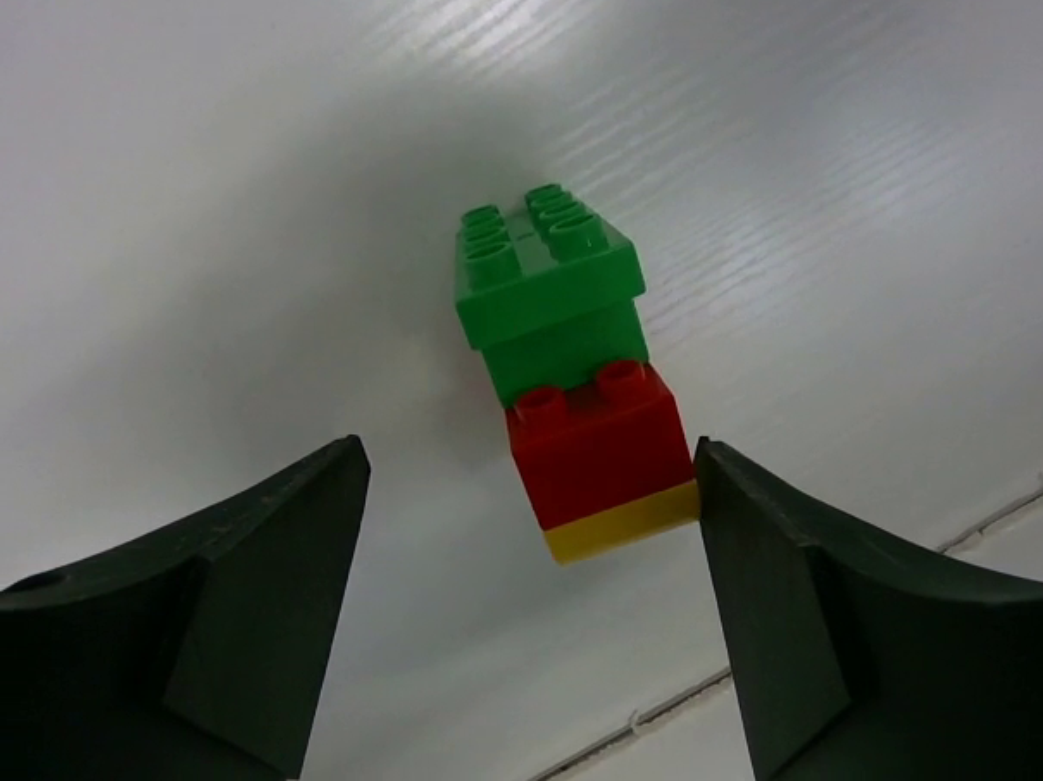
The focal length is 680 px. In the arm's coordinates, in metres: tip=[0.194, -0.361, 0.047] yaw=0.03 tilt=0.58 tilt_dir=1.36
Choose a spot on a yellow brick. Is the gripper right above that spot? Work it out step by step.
Yellow brick: at (668, 509)
Going straight down, the gripper lands at: (527, 452)
Gap right in the image ~ 0.024 m
Gap up in the image ~ -0.003 m
Image right, in the arm's axes = (cos(yaw), sin(yaw)) = (cos(0.03), sin(0.03)) = (1.000, 0.030)
Image up, in the arm's axes = (-sin(yaw), cos(yaw)) = (-0.030, 1.000)
Move = gap right * image right + gap up * image up = 0.024 * (1.000, 0.030) + (-0.003) * (-0.030, 1.000) = (0.024, -0.002) m
Target = tip + move = (0.194, -0.361) + (0.024, -0.002) = (0.218, -0.363) m
Distance to move = sqrt(0.024**2 + (-0.002)**2) = 0.024 m
Lined up (within 0.02 m)? 0.024 >= 0.02, so no
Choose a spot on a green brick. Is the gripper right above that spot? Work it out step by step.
Green brick: at (549, 280)
Going straight down, the gripper lands at: (527, 452)
Gap right in the image ~ 0.001 m
Gap up in the image ~ 0.043 m
Image right, in the arm's axes = (cos(yaw), sin(yaw)) = (cos(0.03), sin(0.03)) = (1.000, 0.030)
Image up, in the arm's axes = (-sin(yaw), cos(yaw)) = (-0.030, 1.000)
Move = gap right * image right + gap up * image up = 0.001 * (1.000, 0.030) + 0.043 * (-0.030, 1.000) = (0.000, 0.043) m
Target = tip + move = (0.194, -0.361) + (0.000, 0.043) = (0.194, -0.318) m
Distance to move = sqrt(0.000**2 + 0.043**2) = 0.043 m
Lined up (within 0.02 m)? 0.043 >= 0.02, so no
